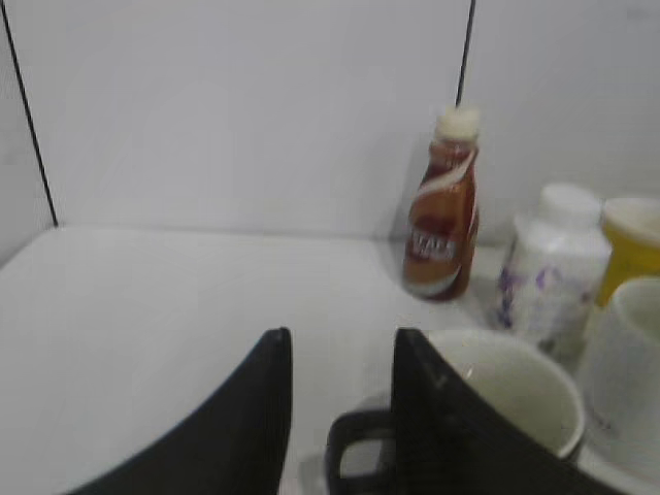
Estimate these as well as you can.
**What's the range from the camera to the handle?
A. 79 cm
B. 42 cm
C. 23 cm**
C

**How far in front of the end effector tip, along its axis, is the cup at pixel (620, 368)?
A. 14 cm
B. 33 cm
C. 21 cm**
A

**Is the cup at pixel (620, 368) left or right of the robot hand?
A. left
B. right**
B

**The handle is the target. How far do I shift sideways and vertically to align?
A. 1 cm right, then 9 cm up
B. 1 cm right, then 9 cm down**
B

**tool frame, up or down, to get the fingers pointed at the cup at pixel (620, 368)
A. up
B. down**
B

